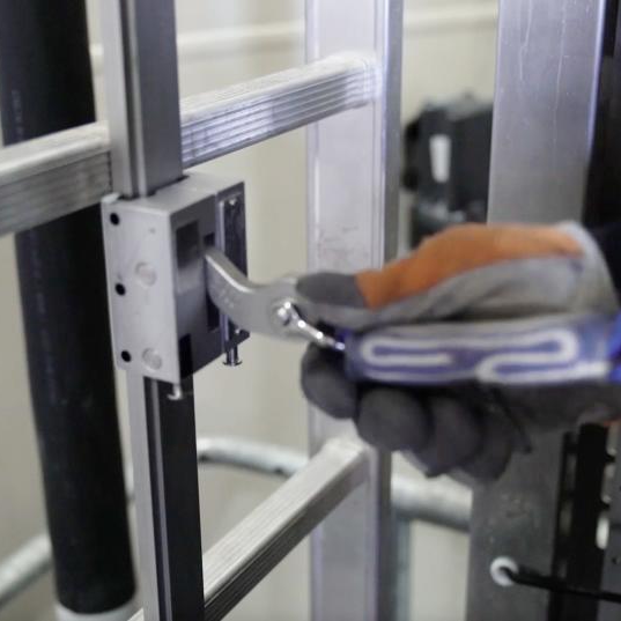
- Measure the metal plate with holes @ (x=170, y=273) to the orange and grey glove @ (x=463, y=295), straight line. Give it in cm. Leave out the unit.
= 17.2
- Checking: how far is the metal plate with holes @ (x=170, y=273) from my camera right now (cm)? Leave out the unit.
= 90.9
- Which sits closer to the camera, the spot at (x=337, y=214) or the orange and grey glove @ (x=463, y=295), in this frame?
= orange and grey glove @ (x=463, y=295)
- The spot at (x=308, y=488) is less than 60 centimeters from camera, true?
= no
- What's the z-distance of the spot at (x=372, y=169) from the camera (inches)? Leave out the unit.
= 48.4
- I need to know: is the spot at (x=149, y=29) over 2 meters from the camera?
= no
